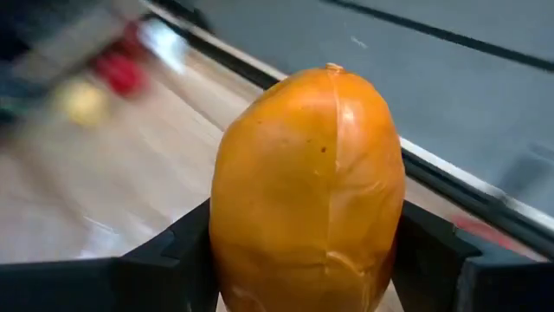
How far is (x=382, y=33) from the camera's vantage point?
175.1 centimetres

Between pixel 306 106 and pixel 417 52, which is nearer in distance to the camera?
pixel 306 106

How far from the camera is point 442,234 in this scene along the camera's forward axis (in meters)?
0.070

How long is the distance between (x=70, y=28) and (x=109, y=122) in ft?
1.481

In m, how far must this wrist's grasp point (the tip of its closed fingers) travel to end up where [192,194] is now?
0.325

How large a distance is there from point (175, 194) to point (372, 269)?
15.01 inches

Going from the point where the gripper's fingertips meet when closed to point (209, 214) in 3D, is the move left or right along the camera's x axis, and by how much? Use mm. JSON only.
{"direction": "left", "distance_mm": 31}

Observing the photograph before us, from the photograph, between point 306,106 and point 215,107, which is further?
point 215,107

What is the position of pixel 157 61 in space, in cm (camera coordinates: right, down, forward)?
(-26.7, -20.5, 59.9)

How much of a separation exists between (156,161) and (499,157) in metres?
1.331

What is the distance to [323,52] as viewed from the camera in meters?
1.788

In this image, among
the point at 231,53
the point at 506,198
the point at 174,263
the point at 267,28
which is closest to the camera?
the point at 174,263

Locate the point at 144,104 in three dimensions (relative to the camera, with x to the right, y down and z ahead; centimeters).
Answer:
(-26.3, -10.3, 53.8)

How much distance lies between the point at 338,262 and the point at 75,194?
52.6cm

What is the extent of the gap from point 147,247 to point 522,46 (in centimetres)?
194.9

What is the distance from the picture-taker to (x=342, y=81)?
0.255 feet

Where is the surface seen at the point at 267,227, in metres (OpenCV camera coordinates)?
(-0.004, 0.017, 0.069)

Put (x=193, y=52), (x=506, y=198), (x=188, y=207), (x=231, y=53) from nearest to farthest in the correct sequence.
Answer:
(x=506, y=198) < (x=188, y=207) < (x=231, y=53) < (x=193, y=52)

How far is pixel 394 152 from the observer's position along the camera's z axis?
79 mm

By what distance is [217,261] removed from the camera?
0.078m

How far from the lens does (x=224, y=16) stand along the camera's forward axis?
230.0 cm

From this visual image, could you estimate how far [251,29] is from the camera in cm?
211.9

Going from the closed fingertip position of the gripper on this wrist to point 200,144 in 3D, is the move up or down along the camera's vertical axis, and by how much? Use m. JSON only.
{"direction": "up", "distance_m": 0.040}

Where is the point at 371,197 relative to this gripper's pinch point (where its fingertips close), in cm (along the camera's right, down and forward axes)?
(1.2, -0.9, -3.8)

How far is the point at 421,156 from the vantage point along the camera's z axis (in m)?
0.335

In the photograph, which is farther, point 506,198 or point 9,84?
point 9,84

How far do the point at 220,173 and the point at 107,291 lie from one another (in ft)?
0.140
